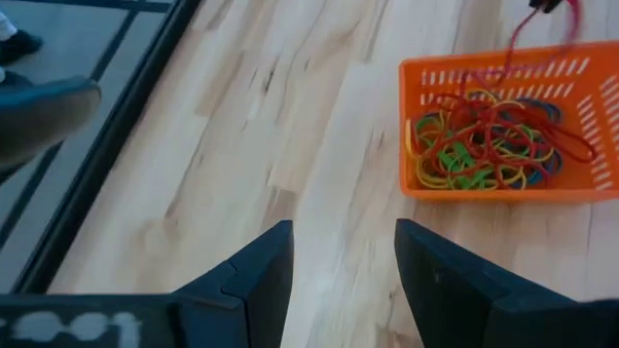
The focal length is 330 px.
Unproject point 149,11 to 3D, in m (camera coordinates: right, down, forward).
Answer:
(-0.925, -0.941, 1.940)

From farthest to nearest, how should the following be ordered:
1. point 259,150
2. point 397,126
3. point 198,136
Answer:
point 198,136, point 259,150, point 397,126

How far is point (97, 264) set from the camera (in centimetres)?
33.2

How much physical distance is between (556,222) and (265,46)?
0.33m

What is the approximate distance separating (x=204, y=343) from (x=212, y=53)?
1.345ft

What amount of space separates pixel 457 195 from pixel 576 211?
108 millimetres

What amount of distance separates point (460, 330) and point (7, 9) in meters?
3.32

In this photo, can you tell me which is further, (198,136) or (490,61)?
(198,136)

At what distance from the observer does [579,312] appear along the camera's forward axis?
40 millimetres

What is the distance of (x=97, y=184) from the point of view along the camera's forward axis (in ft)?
1.19

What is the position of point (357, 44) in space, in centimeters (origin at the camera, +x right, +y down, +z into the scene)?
(5.1, -13.8, 35.3)

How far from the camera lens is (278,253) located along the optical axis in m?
0.08

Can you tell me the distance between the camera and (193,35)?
16.62 inches

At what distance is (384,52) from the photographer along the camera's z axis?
0.34 metres

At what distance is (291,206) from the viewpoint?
30.3 centimetres

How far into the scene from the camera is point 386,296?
0.26 metres

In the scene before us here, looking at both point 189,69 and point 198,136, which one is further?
point 189,69

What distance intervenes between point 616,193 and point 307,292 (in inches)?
8.54

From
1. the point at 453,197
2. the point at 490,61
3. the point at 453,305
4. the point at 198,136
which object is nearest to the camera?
the point at 453,305

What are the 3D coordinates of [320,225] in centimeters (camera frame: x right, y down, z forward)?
(1.0, 4.5, 28.9)

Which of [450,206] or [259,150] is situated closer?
[450,206]

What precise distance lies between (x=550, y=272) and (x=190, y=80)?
15.57 inches

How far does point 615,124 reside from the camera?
0.22m
